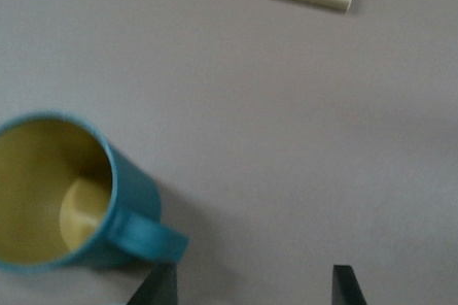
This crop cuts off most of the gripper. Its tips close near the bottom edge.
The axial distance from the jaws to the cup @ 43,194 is 0.102 m.
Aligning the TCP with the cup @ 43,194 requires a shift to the left.
